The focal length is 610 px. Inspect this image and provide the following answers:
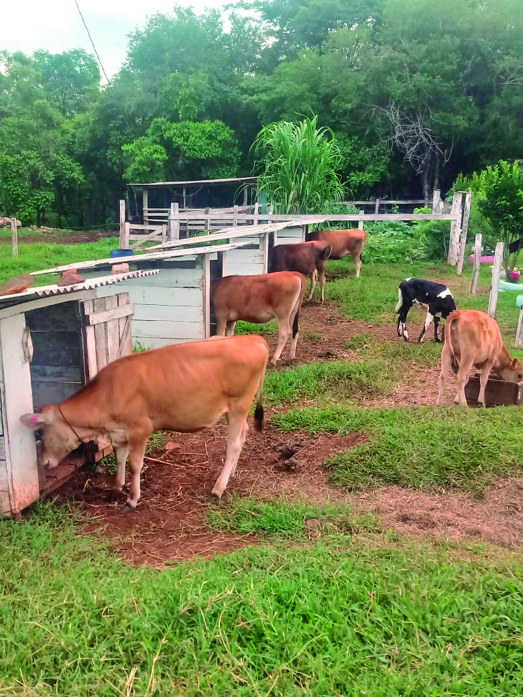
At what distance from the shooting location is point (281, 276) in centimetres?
910

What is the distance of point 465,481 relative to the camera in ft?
16.3

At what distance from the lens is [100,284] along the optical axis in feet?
16.9

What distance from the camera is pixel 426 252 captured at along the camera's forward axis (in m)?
19.1

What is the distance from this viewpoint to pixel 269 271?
13.7 meters

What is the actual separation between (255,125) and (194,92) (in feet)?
12.5

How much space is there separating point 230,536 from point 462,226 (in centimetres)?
1467

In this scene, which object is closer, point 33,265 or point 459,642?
point 459,642

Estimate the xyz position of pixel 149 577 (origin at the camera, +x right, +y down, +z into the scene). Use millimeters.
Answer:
(-682, 1400, 3727)

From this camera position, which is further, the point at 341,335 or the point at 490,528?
the point at 341,335

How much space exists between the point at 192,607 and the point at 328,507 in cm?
164

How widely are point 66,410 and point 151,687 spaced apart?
2443mm

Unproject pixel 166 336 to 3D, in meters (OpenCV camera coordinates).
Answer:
(-1.41, -0.17, 9.03)

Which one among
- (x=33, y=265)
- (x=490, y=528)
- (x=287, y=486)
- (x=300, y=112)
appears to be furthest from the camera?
(x=300, y=112)

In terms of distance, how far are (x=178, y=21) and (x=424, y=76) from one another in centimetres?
1974

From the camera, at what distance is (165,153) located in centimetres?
3088

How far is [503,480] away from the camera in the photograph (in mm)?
4941

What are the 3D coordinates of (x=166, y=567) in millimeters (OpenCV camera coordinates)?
(-617, 1424, 3965)

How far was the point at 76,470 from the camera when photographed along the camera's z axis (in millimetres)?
5371

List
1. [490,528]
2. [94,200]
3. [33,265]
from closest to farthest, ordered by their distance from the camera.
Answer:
1. [490,528]
2. [33,265]
3. [94,200]

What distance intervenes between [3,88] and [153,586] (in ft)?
147

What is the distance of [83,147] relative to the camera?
3491cm

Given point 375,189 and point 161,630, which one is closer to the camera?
point 161,630
